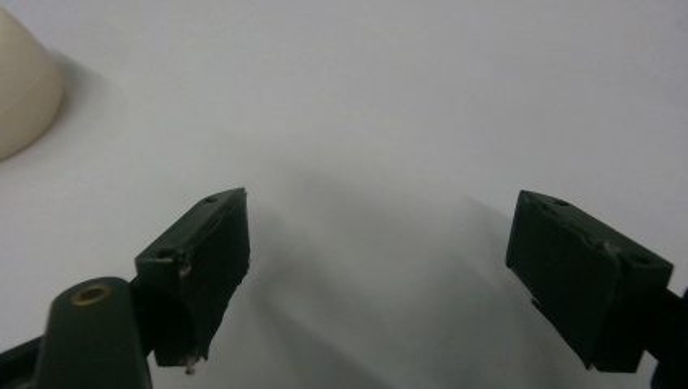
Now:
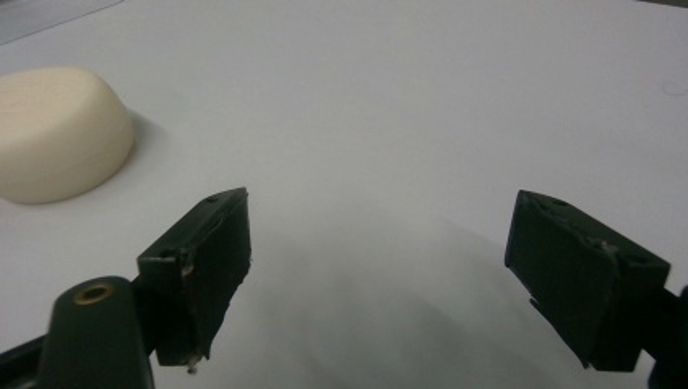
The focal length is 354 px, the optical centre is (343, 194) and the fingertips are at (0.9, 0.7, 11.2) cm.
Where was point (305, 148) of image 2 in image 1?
[279, 101]
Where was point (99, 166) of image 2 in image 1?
[19, 124]
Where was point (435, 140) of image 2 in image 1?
[428, 89]
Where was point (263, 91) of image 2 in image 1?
[224, 29]
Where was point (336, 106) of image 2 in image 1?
[313, 48]
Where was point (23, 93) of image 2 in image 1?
out of view
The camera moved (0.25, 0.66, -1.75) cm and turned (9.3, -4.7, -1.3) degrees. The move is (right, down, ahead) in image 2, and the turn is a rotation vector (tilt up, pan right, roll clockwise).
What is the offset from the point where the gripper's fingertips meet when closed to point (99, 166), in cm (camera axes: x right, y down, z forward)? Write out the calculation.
In image 1: (19, 124)
Lens distortion: small
With the camera's turn undone = (19, 124) rotated by (-9.3, 4.7, 1.3) degrees = (75, 179)
Disparity in x = 75 − 99 = -24 px
Pixels from centre = 75 − 343 = -268 px
Depth = (focal length × move right − pixels from centre × move ahead) / disparity = (354 × 0.25 − (-268) × (-1.75)) / (-24) = (88.5 − 469) / (-24) = -380.5 / (-24) = 15.9 cm
Right of the camera = (x − centre x) × depth / focal length = (99 − 343) × 15.9 / 354 = -11.0 cm
Down from the camera = (y − centre y) × depth / focal length = (166 − 194) × 15.9 / 354 = -1.3 cm
From the fingertips = (right, down, depth) − fingertips = (-11.0, -1.3, 15.9) − (0.9, 0.7, 11.2) = (-11.9, -2.0, 4.7) cm
Between the fingers? no
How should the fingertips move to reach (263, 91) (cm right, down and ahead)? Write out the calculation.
In image 1: (224, 29)
Lens distortion: small
With the camera's turn undone = (224, 29) rotated by (-9.3, 4.7, 1.3) degrees = (264, 95)
Disparity in y = 95 − 91 = 4 px, too small to triangulate
Depth by eye ≈ 21.5 cm
Right of the camera = (x − centre x) × depth / focal length = (263 − 343) × 21.5 / 354 = -4.9 cm
Down from the camera = (y − centre y) × depth / focal length = (91 − 194) × 21.5 / 354 = -6.3 cm
From the fingertips = (right, down, depth) − fingertips = (-4.9, -6.3, 21.5) − (0.9, 0.7, 11.2) = (-5.8, -7.0, 10.3) cm
Between the fingers? no
